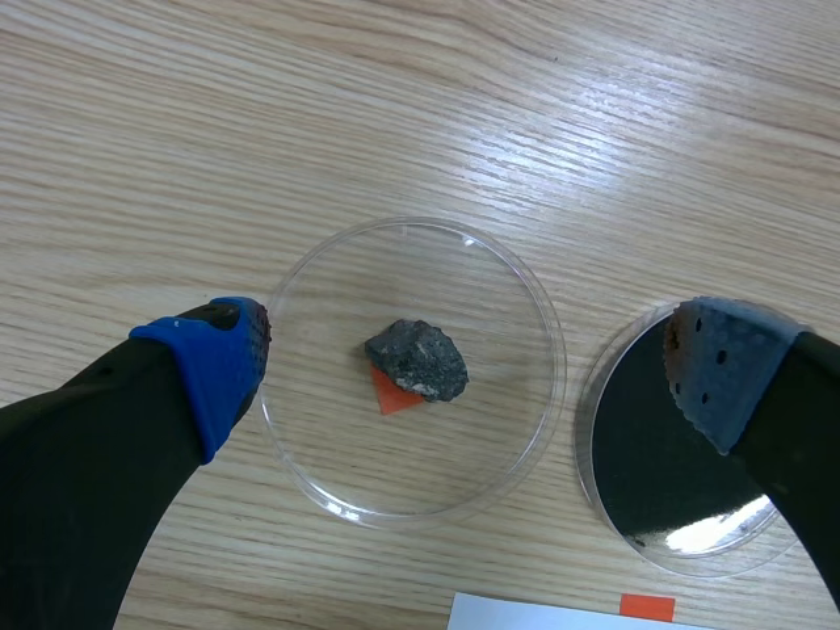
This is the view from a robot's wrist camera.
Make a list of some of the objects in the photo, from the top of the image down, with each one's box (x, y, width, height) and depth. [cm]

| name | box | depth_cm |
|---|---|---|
| clear petri dish | [260, 218, 306, 311] | 16.6 |
| clear petri dish | [575, 304, 222, 274] | 17.6 |
| dark gray rock | [365, 320, 104, 82] | 15.3 |

